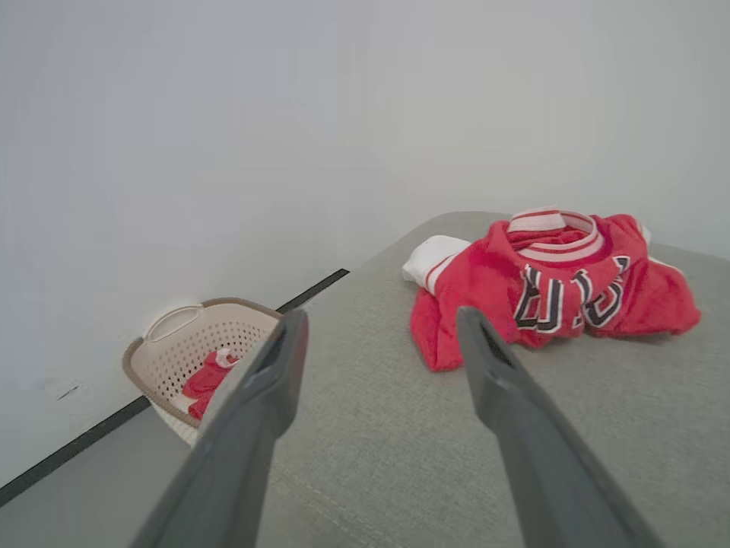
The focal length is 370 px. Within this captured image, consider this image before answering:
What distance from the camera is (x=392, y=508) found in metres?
0.216

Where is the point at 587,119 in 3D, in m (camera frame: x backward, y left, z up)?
(-0.593, -0.368, 0.256)

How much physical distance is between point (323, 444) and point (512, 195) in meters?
0.630

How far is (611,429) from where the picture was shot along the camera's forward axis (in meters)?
0.231

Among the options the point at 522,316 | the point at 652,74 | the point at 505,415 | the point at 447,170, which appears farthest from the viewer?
the point at 447,170

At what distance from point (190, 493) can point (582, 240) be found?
1.086 feet

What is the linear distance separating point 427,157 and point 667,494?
70.7 cm

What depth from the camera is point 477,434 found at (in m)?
0.240

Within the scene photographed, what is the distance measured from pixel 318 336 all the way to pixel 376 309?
2.29 inches

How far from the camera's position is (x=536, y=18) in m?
0.569

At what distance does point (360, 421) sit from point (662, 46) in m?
0.649

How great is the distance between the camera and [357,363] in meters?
0.298

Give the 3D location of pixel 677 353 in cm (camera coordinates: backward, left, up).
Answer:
(-27.1, -23.7, -6.1)

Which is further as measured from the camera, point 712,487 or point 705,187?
point 705,187

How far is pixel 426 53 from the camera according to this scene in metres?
0.699

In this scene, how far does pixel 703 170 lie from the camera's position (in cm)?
53.2

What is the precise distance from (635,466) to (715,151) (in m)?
0.556

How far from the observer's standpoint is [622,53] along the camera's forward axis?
0.524 m

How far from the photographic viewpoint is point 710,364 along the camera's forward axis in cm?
25.9

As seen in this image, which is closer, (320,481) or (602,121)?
(320,481)

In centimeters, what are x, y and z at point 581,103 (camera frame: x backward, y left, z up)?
(-58.8, -35.5, 28.1)

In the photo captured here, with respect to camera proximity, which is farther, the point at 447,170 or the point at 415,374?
the point at 447,170

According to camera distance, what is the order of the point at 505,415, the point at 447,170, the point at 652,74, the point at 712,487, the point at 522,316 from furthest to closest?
the point at 447,170 > the point at 652,74 > the point at 522,316 > the point at 712,487 > the point at 505,415
